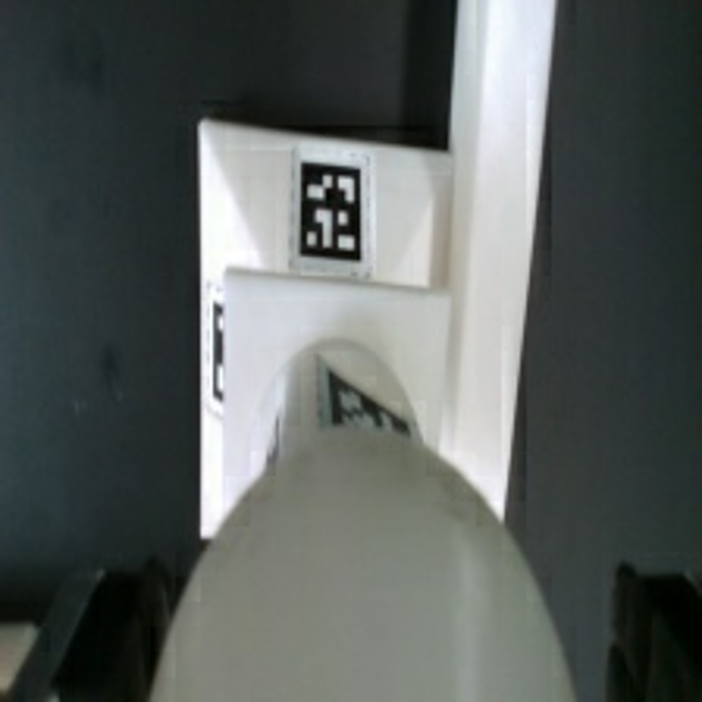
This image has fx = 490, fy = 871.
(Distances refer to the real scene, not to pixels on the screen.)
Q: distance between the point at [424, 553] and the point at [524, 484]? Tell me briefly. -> They're about 160 mm apart.
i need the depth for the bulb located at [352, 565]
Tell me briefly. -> Around 58 mm.
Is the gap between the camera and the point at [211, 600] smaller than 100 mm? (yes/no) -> Yes.
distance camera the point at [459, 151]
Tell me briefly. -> 167 mm, roughly.
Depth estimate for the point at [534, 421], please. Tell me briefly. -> Looks like 201 mm.
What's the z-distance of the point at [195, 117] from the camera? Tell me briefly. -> About 169 mm.
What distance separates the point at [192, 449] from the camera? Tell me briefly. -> Roughly 188 mm from the viewpoint.
